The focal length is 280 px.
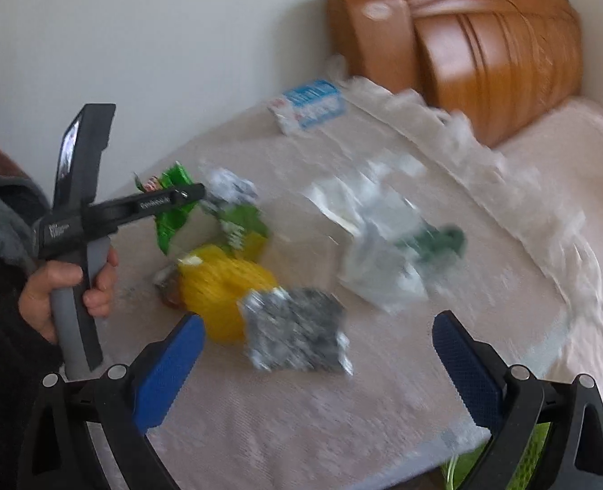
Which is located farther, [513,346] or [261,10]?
[261,10]

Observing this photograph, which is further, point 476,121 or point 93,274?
point 476,121

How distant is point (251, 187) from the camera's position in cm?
31.4

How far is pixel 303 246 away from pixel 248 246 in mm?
56

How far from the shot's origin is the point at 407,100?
1.188ft

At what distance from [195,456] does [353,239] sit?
9.71 inches

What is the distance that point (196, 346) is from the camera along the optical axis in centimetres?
10.6

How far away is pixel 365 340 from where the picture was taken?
0.708ft

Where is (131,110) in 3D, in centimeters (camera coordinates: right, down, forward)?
(-32.4, -24.8, 40.5)

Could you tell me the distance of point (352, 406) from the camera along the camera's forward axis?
0.618 ft

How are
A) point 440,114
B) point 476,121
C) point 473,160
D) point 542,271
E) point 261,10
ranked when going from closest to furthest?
1. point 542,271
2. point 473,160
3. point 440,114
4. point 261,10
5. point 476,121

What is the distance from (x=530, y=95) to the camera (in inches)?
22.15

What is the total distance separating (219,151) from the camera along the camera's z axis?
43.5cm

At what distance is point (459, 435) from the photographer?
15.5 centimetres

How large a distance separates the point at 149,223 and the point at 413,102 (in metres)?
0.44

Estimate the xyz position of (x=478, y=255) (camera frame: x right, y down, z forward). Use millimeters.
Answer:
(167, 11, 224)

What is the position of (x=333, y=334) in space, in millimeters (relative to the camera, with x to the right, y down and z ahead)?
(22, 64, 189)

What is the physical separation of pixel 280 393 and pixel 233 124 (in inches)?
17.96

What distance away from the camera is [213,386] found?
0.22 meters

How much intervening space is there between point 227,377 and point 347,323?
11.9 centimetres

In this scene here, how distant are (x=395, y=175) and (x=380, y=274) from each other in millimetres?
147

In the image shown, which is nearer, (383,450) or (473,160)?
(383,450)

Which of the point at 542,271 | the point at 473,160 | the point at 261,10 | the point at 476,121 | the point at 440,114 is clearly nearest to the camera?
the point at 542,271
